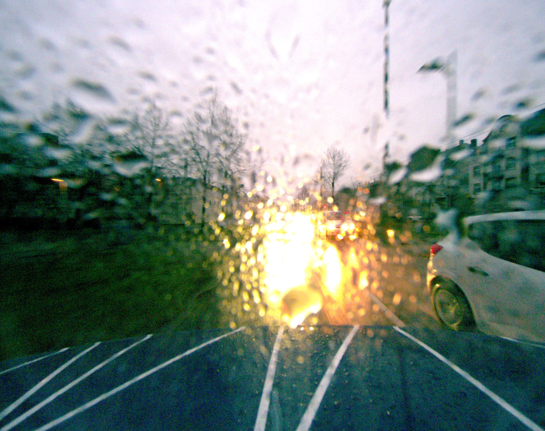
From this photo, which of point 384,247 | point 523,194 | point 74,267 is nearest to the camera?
point 74,267

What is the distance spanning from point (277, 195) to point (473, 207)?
160 ft

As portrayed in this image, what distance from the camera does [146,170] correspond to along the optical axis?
2116 cm

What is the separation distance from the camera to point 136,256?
28.1 feet

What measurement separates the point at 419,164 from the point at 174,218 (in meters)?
71.4

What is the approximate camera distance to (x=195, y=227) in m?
25.4

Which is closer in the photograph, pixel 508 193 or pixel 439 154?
pixel 508 193

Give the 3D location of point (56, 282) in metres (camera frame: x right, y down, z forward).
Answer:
(-4.96, 1.55, 5.35)

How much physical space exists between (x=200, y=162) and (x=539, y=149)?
4748 cm

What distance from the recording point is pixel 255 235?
1482 cm

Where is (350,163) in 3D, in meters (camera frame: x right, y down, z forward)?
(8.93, -5.93, 24.88)

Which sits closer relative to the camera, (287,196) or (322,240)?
(322,240)

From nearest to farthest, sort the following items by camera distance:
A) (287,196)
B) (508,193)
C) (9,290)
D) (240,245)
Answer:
(9,290) < (240,245) < (287,196) < (508,193)

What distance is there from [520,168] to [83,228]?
5879cm

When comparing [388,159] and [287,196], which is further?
[287,196]

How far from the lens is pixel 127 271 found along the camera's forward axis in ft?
21.0

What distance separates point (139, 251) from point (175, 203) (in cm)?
2196

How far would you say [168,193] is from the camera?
30.3 meters

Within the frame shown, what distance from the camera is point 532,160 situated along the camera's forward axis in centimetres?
3174

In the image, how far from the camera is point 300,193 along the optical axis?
2058 inches

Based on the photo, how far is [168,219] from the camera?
30307 millimetres

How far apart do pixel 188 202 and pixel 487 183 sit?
51837 mm

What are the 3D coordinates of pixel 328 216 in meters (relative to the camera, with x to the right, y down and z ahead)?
(3.35, 0.06, 12.94)
